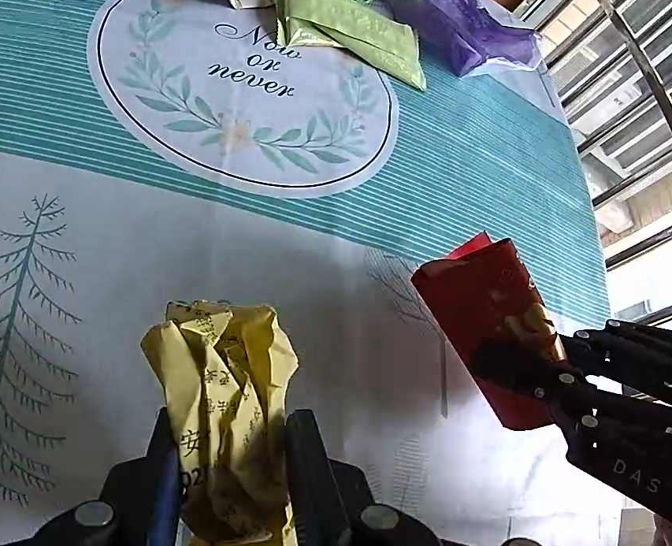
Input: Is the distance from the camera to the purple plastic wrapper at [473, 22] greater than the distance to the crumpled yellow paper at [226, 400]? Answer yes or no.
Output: yes
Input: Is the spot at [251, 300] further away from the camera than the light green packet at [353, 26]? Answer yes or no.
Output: no
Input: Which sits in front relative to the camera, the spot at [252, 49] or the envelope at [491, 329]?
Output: That would be the envelope at [491, 329].
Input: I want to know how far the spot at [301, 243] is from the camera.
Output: It's roughly 24.0 cm from the lens.
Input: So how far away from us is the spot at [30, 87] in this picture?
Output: Roughly 20.0 cm.
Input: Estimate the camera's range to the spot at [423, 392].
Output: I'd say 24.4 cm.
